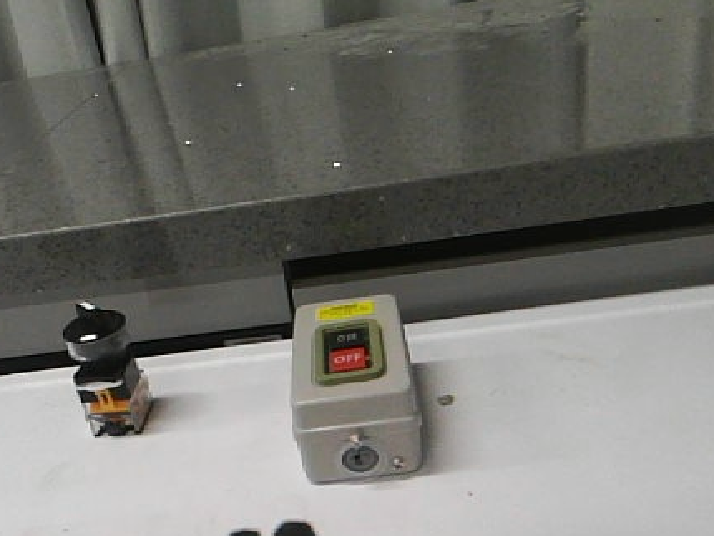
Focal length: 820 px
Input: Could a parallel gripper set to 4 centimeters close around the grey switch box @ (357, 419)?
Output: No.
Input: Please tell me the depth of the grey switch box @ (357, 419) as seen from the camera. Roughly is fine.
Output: Roughly 37 centimeters.
